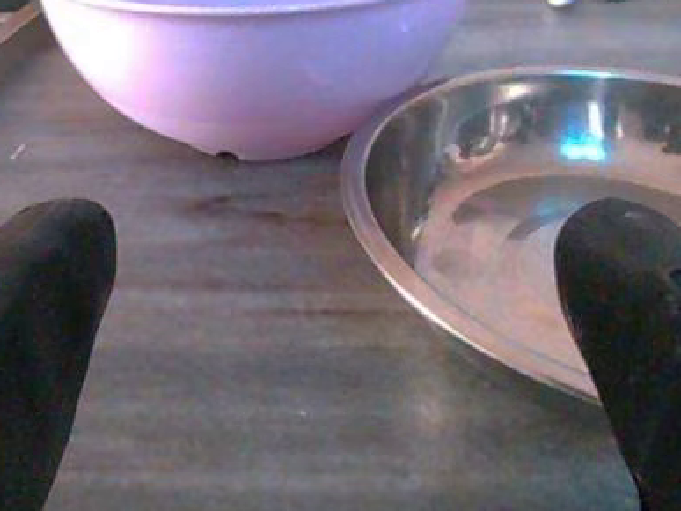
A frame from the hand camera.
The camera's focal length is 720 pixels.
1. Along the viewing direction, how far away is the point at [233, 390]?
15.3 centimeters
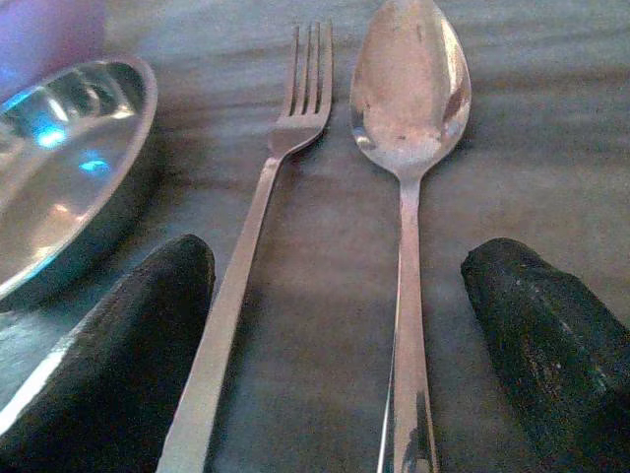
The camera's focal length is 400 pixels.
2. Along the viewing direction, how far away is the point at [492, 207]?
11.3 centimeters
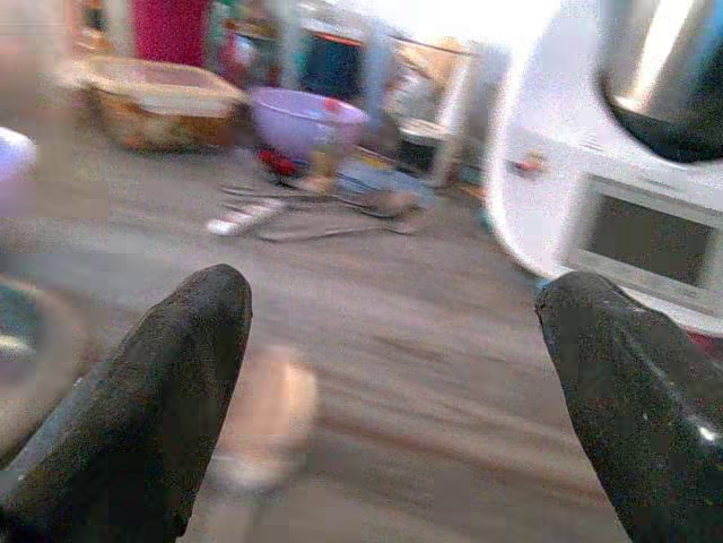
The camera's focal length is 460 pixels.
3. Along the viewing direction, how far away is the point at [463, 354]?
25.7 centimeters
